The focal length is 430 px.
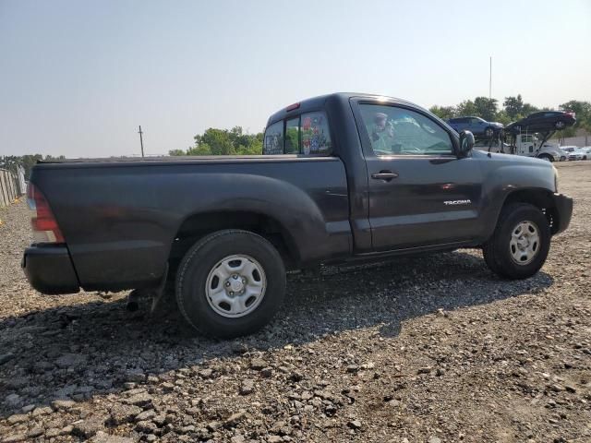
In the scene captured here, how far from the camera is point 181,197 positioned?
3.07 meters

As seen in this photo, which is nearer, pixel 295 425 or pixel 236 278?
pixel 295 425

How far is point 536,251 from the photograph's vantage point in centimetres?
470

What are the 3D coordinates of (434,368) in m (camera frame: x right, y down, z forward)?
(0.92, 0.97, 2.84)

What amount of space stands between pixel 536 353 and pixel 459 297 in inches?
47.7

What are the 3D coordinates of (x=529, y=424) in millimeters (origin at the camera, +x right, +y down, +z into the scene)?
(1218, 1054, 2238)

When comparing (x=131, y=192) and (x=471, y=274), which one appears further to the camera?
(x=471, y=274)

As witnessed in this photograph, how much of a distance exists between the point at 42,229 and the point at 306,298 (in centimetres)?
239

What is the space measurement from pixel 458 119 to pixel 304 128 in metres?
22.3

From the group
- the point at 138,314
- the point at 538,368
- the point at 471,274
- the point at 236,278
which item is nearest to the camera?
the point at 538,368

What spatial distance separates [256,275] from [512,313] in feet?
7.36

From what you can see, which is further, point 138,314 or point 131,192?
point 138,314

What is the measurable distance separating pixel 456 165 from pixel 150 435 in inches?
139

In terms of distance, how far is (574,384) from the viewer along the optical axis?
8.49ft

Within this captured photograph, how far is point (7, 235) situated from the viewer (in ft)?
32.0

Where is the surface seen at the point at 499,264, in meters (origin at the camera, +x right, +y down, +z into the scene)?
(2.16, 0.46, 4.57)

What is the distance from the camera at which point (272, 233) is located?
12.1ft

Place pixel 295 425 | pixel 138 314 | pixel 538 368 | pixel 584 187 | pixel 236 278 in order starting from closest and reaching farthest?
pixel 295 425 → pixel 538 368 → pixel 236 278 → pixel 138 314 → pixel 584 187

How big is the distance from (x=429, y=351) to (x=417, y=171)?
1.69 meters

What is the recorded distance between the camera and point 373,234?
3.80 meters

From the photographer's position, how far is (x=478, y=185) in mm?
4363

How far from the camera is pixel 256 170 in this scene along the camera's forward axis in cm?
333

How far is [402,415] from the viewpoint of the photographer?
2355 mm
